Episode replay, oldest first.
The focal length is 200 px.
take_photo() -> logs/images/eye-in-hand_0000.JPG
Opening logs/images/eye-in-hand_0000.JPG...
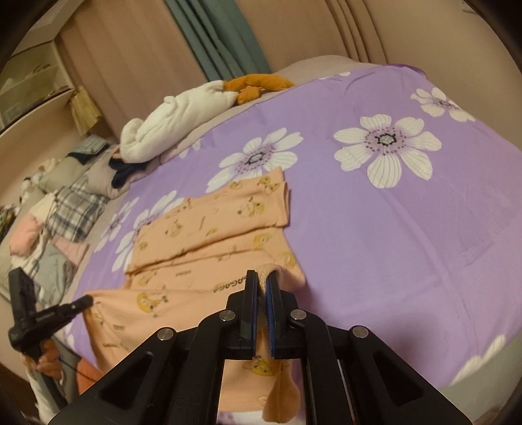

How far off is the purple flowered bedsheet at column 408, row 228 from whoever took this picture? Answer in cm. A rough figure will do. 18
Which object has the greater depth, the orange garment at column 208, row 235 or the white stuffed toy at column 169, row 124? white stuffed toy
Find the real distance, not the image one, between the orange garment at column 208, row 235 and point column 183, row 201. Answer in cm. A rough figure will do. 20
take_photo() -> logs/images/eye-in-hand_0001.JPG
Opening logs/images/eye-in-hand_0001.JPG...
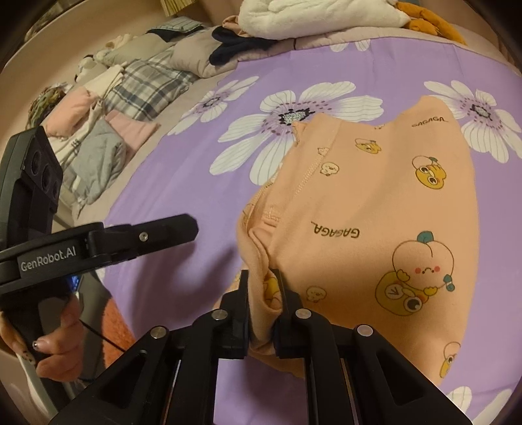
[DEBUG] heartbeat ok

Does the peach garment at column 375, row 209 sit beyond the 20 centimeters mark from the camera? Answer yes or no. No.
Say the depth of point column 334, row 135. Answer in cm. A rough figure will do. 16
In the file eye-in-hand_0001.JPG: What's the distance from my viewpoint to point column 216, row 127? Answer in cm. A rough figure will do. 33
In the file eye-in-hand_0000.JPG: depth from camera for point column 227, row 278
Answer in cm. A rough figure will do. 25
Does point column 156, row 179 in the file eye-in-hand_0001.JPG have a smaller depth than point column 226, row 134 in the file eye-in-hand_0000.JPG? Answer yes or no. Yes.
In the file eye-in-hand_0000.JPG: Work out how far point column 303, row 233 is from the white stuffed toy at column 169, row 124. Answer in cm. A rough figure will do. 68
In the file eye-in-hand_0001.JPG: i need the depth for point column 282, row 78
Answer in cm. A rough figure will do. 36
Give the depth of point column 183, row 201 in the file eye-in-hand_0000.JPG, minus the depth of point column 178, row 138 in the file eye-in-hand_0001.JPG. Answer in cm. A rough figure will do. 8
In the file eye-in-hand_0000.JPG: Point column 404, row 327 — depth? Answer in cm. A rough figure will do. 13
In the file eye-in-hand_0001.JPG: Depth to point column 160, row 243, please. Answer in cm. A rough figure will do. 11
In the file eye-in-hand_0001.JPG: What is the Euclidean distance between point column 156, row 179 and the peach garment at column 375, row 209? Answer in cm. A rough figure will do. 34
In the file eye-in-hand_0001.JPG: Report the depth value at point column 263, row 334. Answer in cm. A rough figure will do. 8
